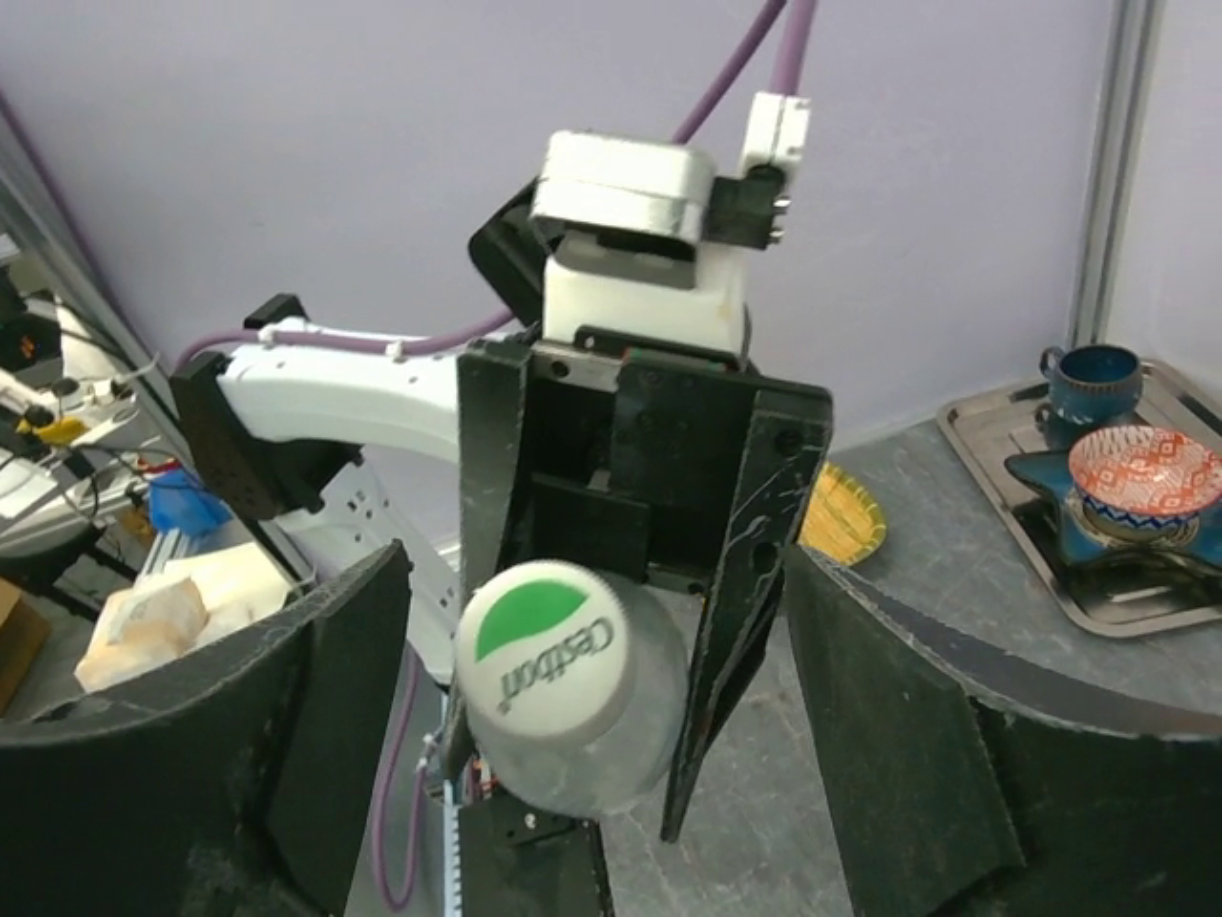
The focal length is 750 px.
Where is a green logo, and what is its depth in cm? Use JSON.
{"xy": [537, 606], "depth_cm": 13.2}
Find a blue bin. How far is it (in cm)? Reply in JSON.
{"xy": [180, 505], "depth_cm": 106.9}
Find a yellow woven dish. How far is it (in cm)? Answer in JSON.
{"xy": [846, 524], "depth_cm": 77.6}
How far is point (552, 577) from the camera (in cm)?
13.4
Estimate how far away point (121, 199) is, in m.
0.66
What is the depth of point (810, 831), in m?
0.57
